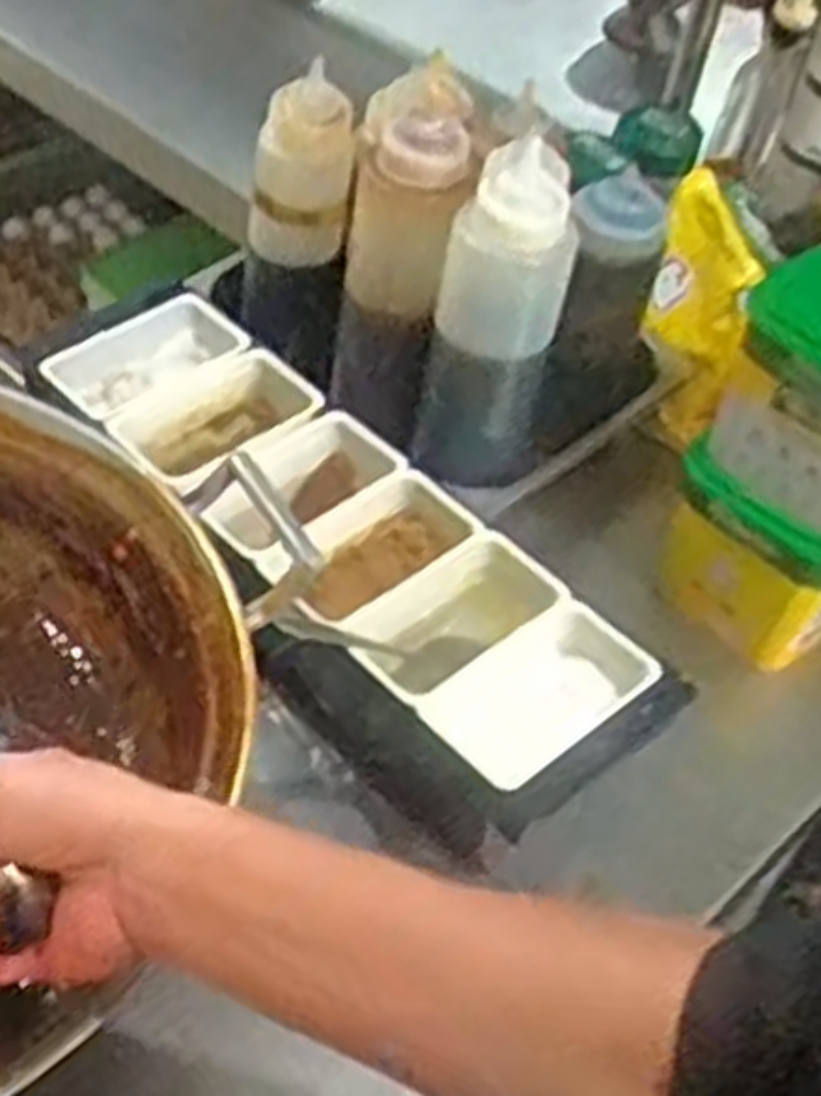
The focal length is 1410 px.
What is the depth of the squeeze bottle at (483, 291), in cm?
93.8
